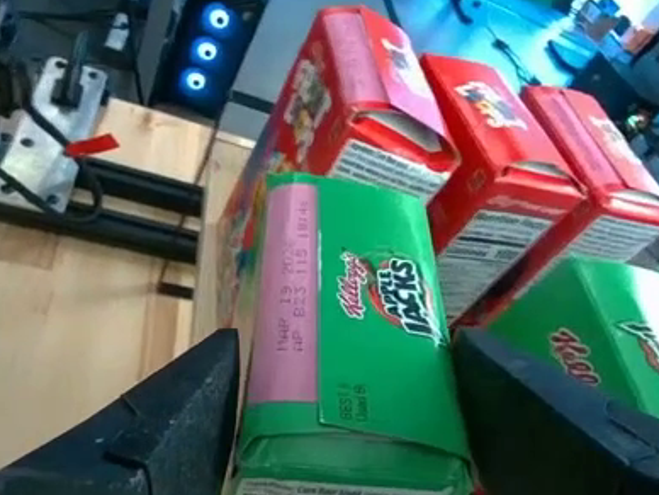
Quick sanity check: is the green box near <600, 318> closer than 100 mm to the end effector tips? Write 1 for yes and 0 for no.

1

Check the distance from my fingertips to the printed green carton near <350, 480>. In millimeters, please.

Something like 27 mm.

